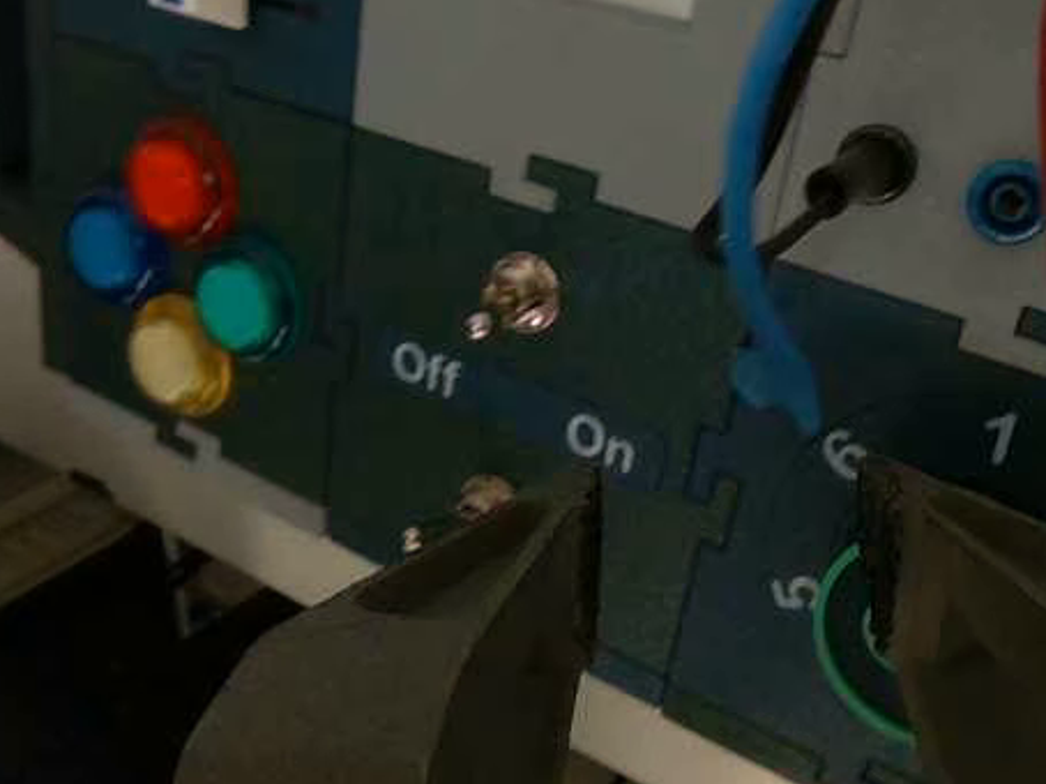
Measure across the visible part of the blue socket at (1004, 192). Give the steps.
True span ≈ 1.4 cm
Opposite edges: (1004, 160), (1004, 243)
Span in pixels = 243 − 160 = 83 px
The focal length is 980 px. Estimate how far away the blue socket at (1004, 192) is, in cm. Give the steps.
Distance from the camera = focal length × true span ÷ span in pixels = 980 × 1.4 ÷ 83 = 16.5 cm
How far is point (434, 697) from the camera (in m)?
0.072
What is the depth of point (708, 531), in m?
0.203
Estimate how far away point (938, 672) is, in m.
0.115
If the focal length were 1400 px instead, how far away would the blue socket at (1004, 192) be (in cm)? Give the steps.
Distance from the camera = focal length × true span ÷ span in pixels = 1400 × 1.4 ÷ 83 = 23.6 cm
